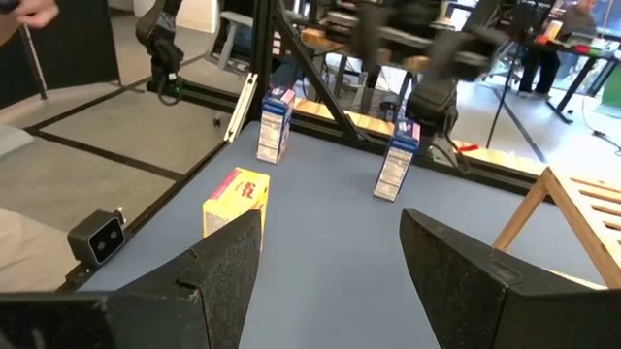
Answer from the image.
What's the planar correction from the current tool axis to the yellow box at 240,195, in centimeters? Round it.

Left 8 centimeters / down 7 centimeters.

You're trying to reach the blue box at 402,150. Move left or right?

Right.

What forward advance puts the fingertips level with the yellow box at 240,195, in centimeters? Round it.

Roughly 18 centimeters.

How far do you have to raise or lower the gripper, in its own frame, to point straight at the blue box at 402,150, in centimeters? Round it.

Down 9 centimeters.

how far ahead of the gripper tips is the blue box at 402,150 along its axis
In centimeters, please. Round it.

Roughly 37 centimeters.

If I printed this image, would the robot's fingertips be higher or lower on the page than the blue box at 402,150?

Lower.

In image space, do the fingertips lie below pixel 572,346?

No.

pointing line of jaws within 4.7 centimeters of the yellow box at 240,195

No.

